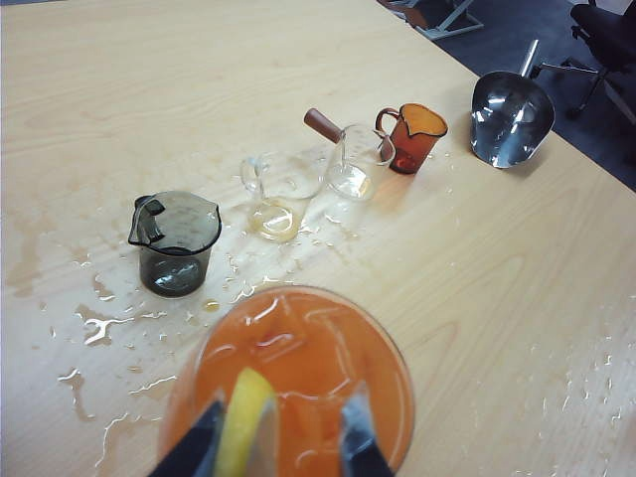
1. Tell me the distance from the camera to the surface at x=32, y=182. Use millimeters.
Around 376 millimeters
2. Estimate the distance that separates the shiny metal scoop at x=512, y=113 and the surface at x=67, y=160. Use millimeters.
Around 579 millimeters
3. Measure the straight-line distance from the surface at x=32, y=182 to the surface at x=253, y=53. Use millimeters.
Around 338 millimeters
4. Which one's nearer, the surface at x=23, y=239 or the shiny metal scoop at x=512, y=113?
The surface at x=23, y=239
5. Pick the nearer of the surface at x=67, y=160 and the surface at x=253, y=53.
The surface at x=67, y=160
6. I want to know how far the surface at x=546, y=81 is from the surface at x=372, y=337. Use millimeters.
Around 3177 millimeters
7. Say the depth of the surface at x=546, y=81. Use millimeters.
Around 2833 millimeters
